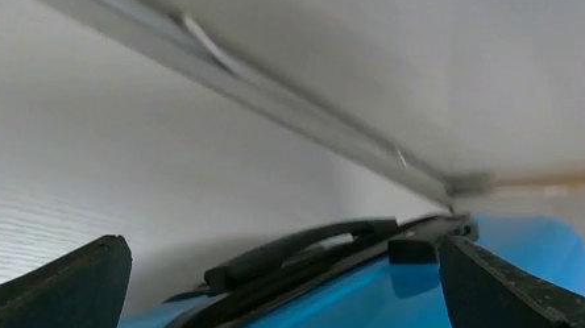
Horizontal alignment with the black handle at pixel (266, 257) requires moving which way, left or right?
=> Should be left.
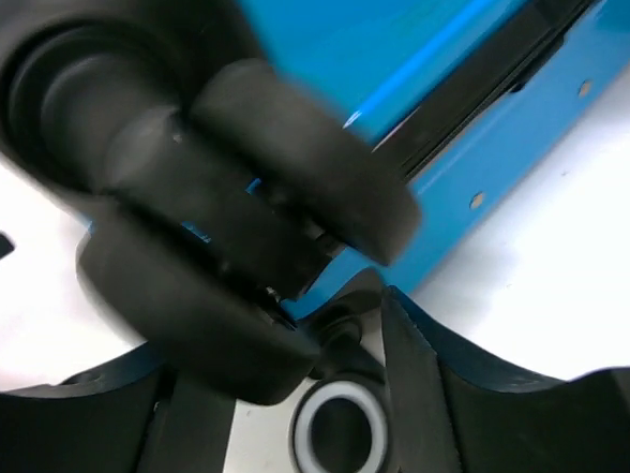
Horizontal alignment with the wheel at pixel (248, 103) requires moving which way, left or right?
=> Should be left.
